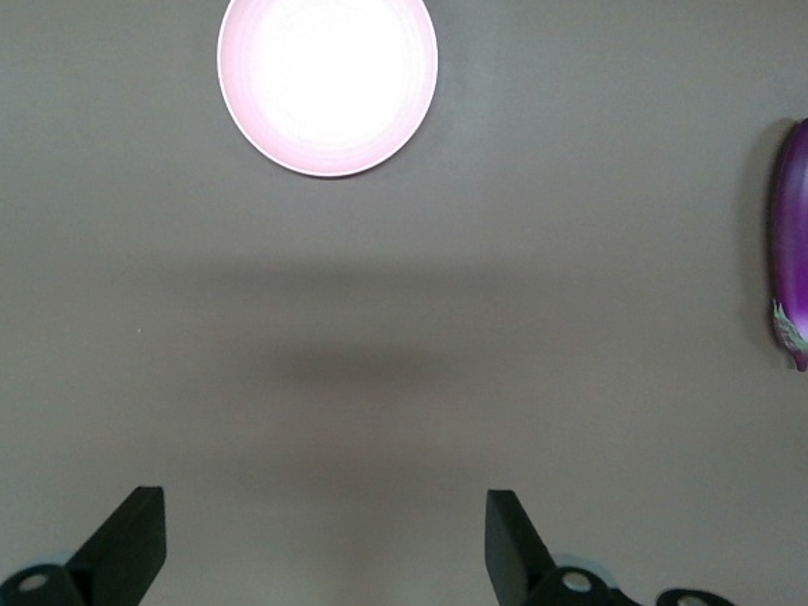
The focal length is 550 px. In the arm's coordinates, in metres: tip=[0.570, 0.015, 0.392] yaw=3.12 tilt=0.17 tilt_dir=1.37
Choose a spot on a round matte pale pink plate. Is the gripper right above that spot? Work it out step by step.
Round matte pale pink plate: at (327, 58)
Where the gripper would land: (362, 256)
Error right in the picture ≈ -0.030 m
Error up in the picture ≈ 0.184 m
Picture right, in the arm's axes = (cos(yaw), sin(yaw)) = (cos(3.12), sin(3.12)) = (-1.000, 0.022)
Picture up, in the arm's axes = (-sin(yaw), cos(yaw)) = (-0.022, -1.000)
Move = error right × picture right + error up × picture up = -0.030 × (-1.000, 0.022) + 0.184 × (-0.022, -1.000) = (0.026, -0.185) m
Target = tip + move = (0.570, 0.015) + (0.026, -0.185) = (0.596, -0.170) m
Length of the move = √(0.026² + (-0.185)²) = 0.187 m
Lined up (within 0.02 m)? 0.187 ≥ 0.02, so no
